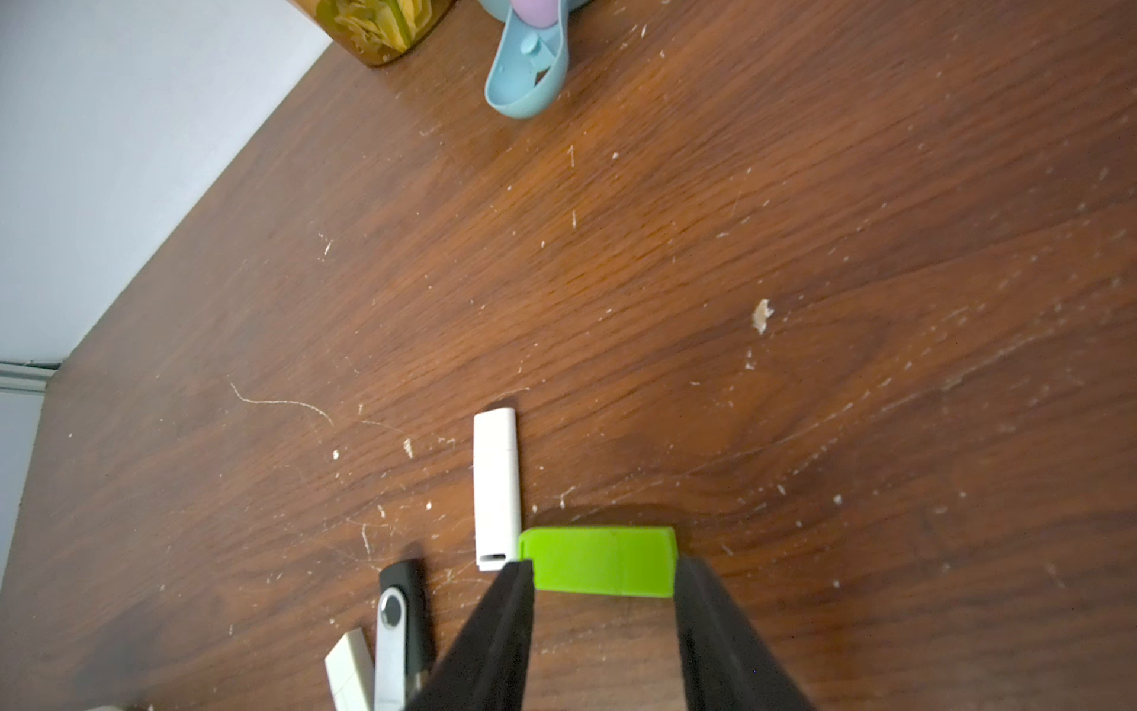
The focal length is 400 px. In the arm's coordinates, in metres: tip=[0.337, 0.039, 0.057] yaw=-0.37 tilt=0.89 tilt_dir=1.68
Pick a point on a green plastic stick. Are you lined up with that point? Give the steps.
Green plastic stick: pixel (586, 559)
Spot straight below the gripper: (643, 563)
Gap right in the picture: about -0.020 m
Gap up in the picture: about 0.000 m
Picture right, in the arm's axes = (cos(yaw), sin(yaw)) = (cos(-0.37), sin(-0.37)) = (0.932, -0.362)
Picture up, in the arm's axes = (-sin(yaw), cos(yaw)) = (0.362, 0.932)
Move = gap right * picture right + gap up * picture up = -0.020 * (0.932, -0.362) + 0.000 * (0.362, 0.932) = (-0.019, 0.007) m
New position = tip + move = (0.337, 0.039) + (-0.019, 0.007) = (0.318, 0.046) m
Distance to move = sqrt((-0.019)^2 + 0.007^2) = 0.02025 m
Lined up (within 0.02 m)? 0.02025 >= 0.02, so no
